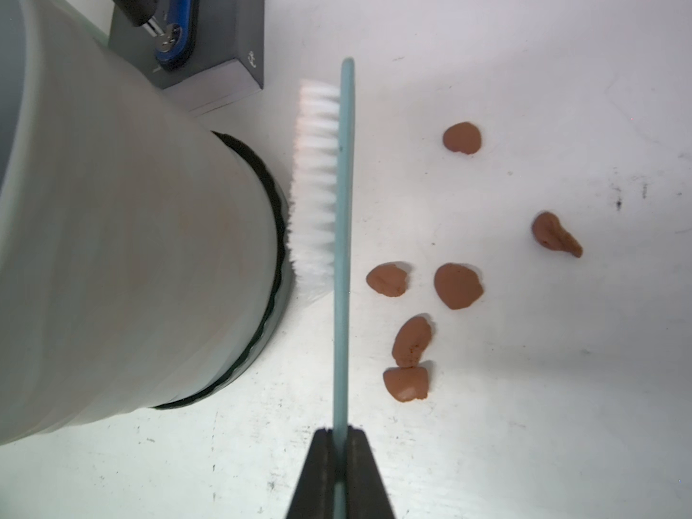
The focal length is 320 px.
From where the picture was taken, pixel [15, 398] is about 10 cm away.
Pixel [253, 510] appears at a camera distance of 22 cm.
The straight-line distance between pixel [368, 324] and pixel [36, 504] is 36 cm.
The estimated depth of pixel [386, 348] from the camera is 22 cm.
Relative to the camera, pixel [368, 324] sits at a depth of 22 cm.
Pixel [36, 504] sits 29 cm from the camera.
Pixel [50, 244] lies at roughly 10 cm from the camera.
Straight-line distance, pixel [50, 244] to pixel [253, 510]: 21 cm.
